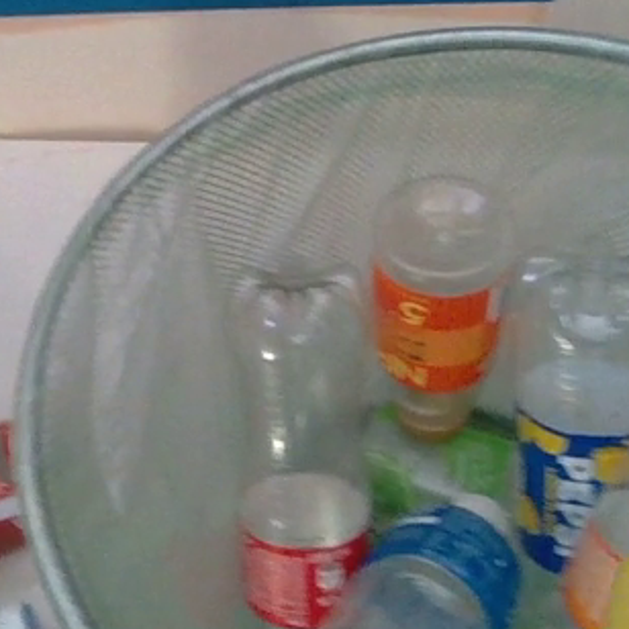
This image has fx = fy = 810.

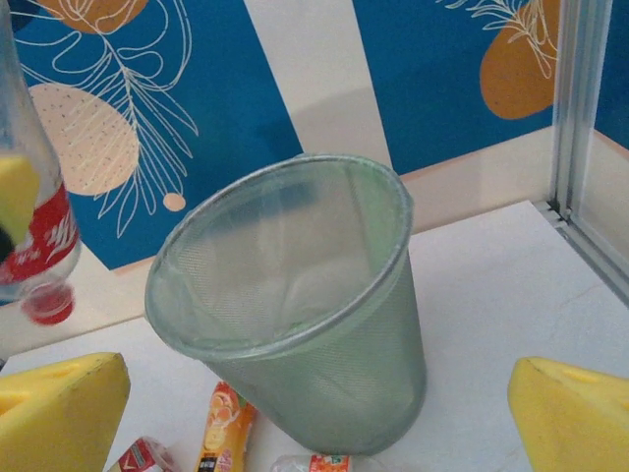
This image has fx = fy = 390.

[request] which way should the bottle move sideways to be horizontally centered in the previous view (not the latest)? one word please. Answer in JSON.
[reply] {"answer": "left"}
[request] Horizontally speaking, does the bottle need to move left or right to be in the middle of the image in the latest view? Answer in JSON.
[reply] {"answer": "right"}
